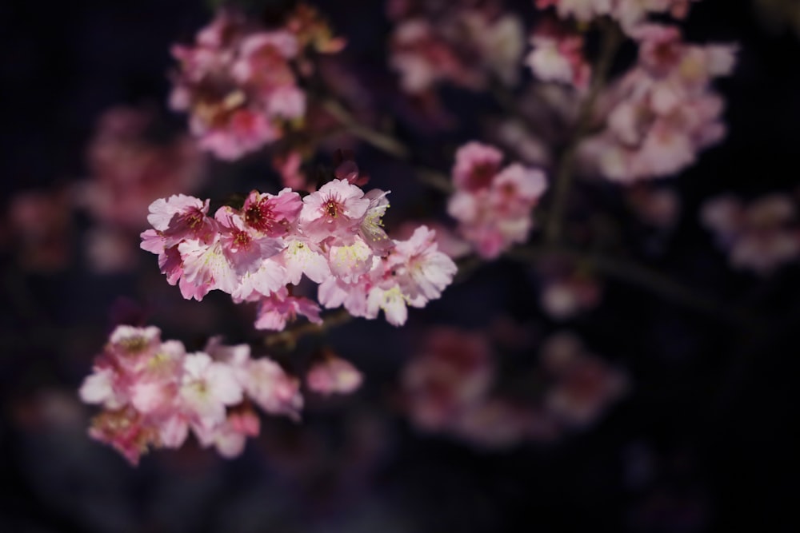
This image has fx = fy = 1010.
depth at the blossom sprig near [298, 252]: 33cm
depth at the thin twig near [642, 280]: 51cm
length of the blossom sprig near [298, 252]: 10cm
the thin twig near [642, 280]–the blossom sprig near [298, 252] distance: 24cm
